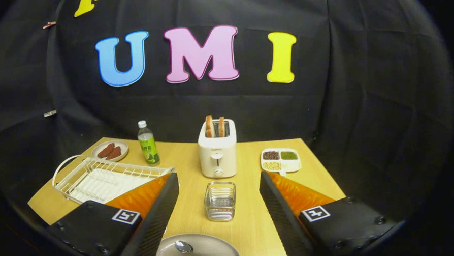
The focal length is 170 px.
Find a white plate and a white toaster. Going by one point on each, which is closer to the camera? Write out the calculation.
White plate: pixel (120, 143), depth ≈ 75.3 cm
White toaster: pixel (217, 147), depth ≈ 48.9 cm
Comparison: 48.9 < 75.3
Answer: white toaster
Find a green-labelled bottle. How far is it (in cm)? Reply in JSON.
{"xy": [144, 135], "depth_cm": 57.3}
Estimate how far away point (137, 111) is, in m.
0.825
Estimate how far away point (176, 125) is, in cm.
86.2
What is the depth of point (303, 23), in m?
0.691
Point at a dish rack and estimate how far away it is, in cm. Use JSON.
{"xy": [101, 178], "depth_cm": 46.8}
